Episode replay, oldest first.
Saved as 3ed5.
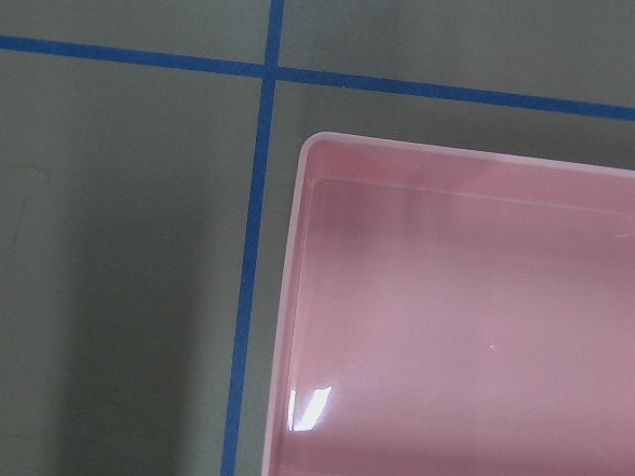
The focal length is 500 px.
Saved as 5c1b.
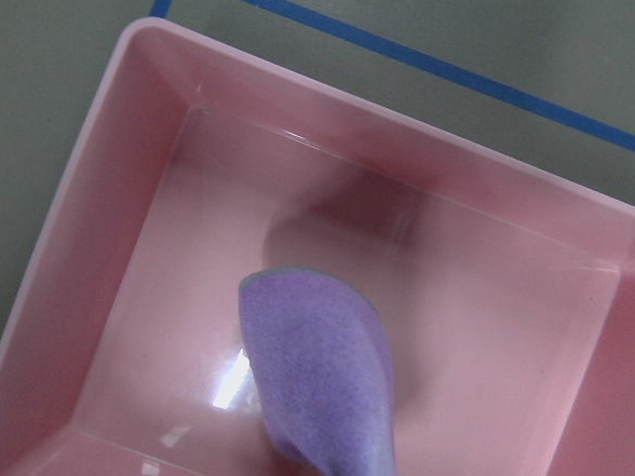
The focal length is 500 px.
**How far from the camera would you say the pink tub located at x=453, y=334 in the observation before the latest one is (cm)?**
37.7 centimetres

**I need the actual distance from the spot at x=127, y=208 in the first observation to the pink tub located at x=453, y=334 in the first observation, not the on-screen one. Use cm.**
26.0 centimetres

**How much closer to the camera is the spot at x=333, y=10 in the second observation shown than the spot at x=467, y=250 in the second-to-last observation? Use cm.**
6.1 centimetres

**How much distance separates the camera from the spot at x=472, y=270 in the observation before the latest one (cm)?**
37.9 centimetres

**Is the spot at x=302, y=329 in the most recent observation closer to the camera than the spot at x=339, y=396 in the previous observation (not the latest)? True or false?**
True

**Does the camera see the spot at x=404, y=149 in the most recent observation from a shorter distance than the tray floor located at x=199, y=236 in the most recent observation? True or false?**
True

